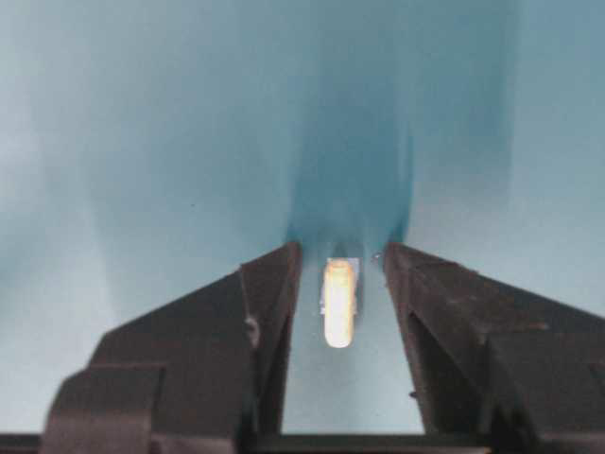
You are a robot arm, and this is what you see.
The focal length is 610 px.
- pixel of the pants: Not in the image
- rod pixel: (339, 303)
